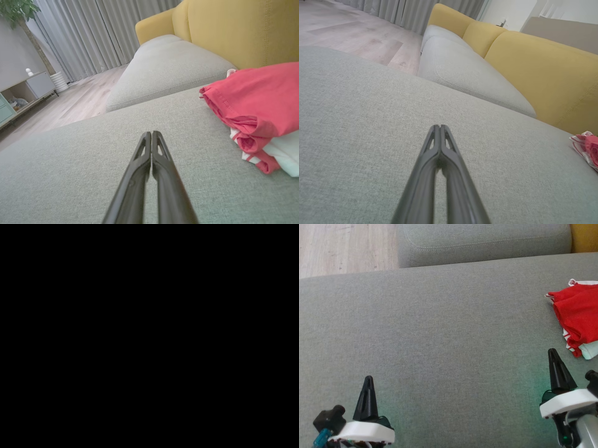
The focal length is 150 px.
### Is it the spot at (407, 43) or the spot at (592, 155) that's farther from the camera?
spot at (407, 43)

### Roughly how far is the spot at (558, 183) from the spot at (549, 204) in the actual scene? Report lengths in centimeters.
6.3

### Find which of the spot at (549, 204) and the spot at (351, 13) lies farther from the camera.
spot at (351, 13)

